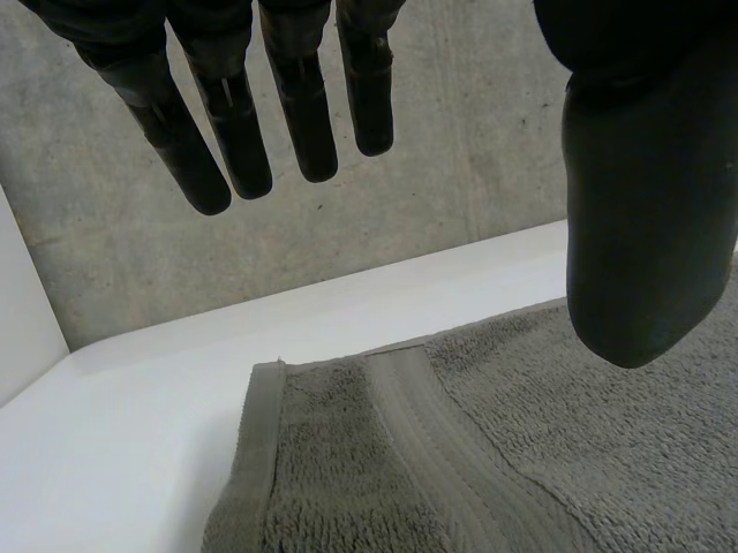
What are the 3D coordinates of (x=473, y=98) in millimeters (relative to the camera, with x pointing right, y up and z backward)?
(142, 250, -619)

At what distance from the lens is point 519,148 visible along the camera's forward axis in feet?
2.120

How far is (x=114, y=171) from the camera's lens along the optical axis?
0.556m

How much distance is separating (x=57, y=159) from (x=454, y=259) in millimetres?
505

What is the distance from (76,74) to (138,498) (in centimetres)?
51.0

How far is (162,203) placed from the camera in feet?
1.882

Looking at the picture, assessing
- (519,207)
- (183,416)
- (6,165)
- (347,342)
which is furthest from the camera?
(519,207)

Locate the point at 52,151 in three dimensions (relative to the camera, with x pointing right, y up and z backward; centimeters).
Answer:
(-38.2, 15.5, -54.0)

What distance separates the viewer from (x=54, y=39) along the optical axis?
0.518 meters

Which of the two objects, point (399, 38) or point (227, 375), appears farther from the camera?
point (399, 38)

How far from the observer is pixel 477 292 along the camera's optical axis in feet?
1.451

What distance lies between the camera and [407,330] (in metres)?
0.384

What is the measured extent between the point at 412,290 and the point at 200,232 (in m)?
0.293

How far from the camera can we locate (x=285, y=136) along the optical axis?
58.2 cm

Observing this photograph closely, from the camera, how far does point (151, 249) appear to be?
58.2cm

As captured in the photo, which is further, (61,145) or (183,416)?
(61,145)

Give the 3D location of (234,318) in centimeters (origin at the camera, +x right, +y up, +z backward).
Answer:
(-16.2, -4.6, -54.2)

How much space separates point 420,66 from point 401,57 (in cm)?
2.7

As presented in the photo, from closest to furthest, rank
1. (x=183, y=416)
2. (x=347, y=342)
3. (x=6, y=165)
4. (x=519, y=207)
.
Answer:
(x=183, y=416)
(x=347, y=342)
(x=6, y=165)
(x=519, y=207)

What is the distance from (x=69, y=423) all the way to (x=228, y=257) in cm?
29.2

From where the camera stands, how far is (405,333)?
14.94 inches

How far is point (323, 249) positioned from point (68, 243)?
12.59 inches

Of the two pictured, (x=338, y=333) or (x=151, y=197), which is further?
(x=151, y=197)
